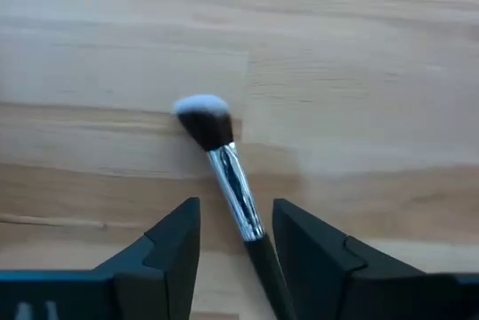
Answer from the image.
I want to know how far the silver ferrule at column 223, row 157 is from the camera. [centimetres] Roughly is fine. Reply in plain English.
The distance between the lens and the silver ferrule at column 223, row 157 is 13cm.

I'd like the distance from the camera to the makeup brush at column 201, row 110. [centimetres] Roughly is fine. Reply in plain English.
The makeup brush at column 201, row 110 lies at roughly 13cm from the camera.

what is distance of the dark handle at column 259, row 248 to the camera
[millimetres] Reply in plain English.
The z-distance from the camera to the dark handle at column 259, row 248 is 137mm.

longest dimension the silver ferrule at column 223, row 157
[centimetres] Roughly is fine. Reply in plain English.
The estimated length of the silver ferrule at column 223, row 157 is 5cm.

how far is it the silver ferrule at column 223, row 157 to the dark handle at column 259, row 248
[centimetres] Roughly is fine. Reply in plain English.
Going straight from the silver ferrule at column 223, row 157 to the dark handle at column 259, row 248 covers 5cm.

